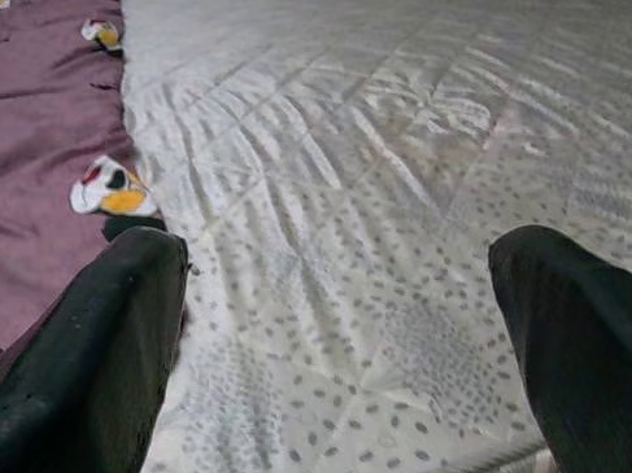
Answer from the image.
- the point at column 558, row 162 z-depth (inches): 22
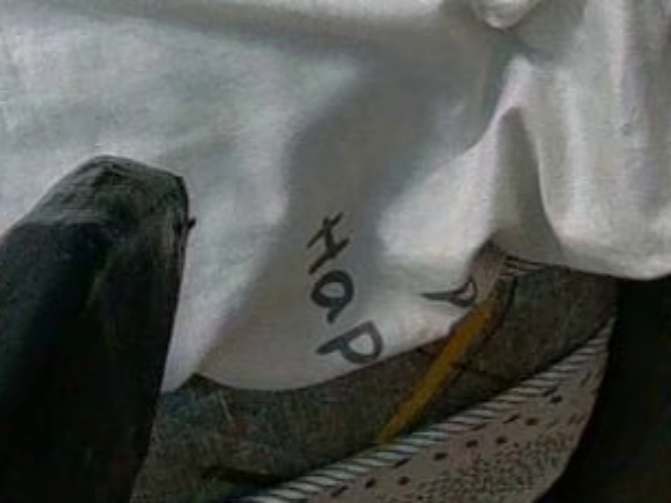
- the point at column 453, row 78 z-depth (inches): 10
